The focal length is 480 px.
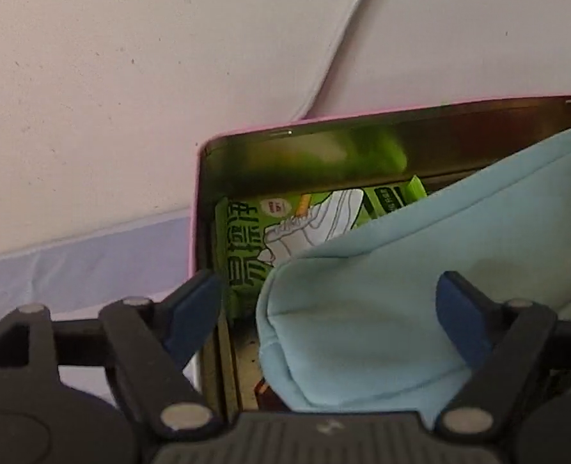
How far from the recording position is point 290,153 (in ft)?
0.824

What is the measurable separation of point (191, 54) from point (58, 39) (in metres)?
0.073

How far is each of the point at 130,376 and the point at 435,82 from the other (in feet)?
0.953

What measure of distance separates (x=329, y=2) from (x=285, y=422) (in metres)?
0.235

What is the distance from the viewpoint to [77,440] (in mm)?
57

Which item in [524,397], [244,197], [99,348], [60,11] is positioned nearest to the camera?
[524,397]

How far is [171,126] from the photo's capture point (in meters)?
0.265

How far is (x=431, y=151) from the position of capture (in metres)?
0.261

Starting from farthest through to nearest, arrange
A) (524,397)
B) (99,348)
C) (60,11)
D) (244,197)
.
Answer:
(244,197) > (60,11) > (99,348) > (524,397)

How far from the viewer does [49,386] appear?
0.067 metres

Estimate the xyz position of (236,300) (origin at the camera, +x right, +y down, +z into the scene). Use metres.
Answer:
(-0.024, 0.033, 0.232)

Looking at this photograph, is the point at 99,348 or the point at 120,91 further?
the point at 120,91

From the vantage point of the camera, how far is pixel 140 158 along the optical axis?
27.2 centimetres

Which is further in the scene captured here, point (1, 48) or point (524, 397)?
point (1, 48)

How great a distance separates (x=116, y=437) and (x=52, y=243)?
26.2 cm

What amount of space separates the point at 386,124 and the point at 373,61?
0.186ft

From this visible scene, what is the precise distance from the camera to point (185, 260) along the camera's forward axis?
272mm

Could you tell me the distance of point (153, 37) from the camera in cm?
22.5

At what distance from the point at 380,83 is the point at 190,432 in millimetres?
269

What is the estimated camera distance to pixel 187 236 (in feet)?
0.935

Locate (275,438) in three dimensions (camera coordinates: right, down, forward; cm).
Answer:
(-0.2, 2.8, 6.1)

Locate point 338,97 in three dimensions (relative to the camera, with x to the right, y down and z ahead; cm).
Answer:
(3.3, -8.3, 28.8)

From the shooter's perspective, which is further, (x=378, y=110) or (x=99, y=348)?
(x=378, y=110)
